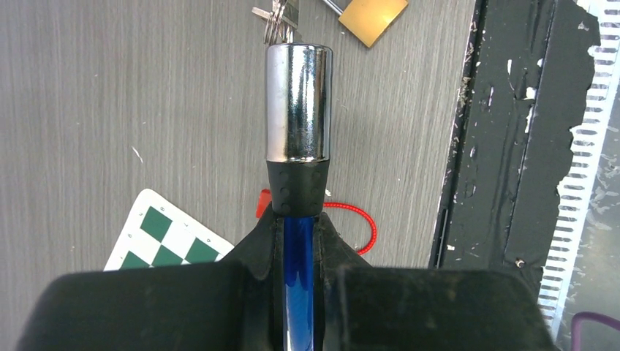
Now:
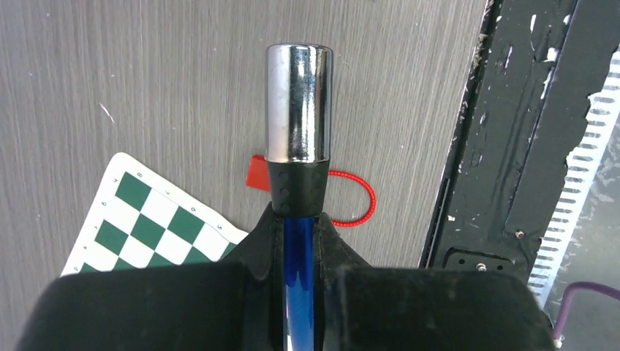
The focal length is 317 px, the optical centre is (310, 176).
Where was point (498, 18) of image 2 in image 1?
[477, 64]
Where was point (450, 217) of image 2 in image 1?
[449, 246]
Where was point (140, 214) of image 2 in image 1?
[161, 245]
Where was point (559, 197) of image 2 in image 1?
[555, 225]
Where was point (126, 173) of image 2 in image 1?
[150, 207]
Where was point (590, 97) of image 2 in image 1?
[572, 130]
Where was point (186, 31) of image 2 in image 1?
[207, 84]
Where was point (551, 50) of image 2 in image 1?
[529, 89]
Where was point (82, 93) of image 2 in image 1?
[117, 138]
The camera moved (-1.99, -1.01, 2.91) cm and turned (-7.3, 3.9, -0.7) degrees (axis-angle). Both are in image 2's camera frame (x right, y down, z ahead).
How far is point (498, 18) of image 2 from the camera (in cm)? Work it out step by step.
Same point in image 1: (477, 64)
Lens distortion: small
Without the rotation = (477, 64) rotated by (7.3, -3.9, 0.7) degrees = (460, 23)
Disparity in x = 460 - 498 = -38 px
Pixels from centre = 460 - 310 = 150 px
Depth = (focal length * move right - pixels from centre * move ahead) / disparity = (317 * (-1.99) - 150 * 2.91) / (-38) = (-630.83 - 436.5) / (-38) = -1067.33 / (-38) = 28.1 cm
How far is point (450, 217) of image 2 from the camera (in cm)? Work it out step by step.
Same point in image 1: (449, 246)
Lens distortion: small
Without the rotation = (449, 246) rotated by (7.3, -3.9, 0.7) degrees = (421, 205)
Disparity in x = 421 - 450 = -29 px
Pixels from centre = 421 - 310 = 111 px
Depth = (focal length * move right - pixels from centre * move ahead) / disparity = (317 * (-1.99) - 111 * 2.91) / (-29) = (-630.83 - 323.01) / (-29) = -953.84 / (-29) = 32.9 cm
